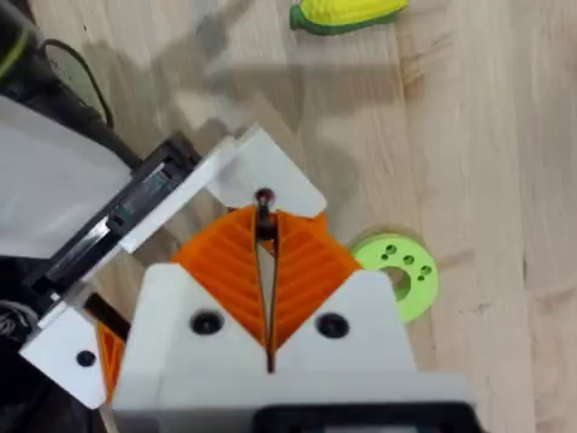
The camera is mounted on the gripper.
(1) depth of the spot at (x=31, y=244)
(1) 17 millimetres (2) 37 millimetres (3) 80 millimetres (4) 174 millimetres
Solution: (4)
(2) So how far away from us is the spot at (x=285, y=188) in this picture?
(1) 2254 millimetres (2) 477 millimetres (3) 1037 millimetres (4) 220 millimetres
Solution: (4)
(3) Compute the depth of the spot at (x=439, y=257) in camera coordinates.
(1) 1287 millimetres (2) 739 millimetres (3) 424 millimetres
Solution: (3)
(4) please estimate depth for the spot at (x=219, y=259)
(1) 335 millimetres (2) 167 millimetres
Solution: (2)
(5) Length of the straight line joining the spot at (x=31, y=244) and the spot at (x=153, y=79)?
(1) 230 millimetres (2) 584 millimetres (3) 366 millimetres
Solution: (1)
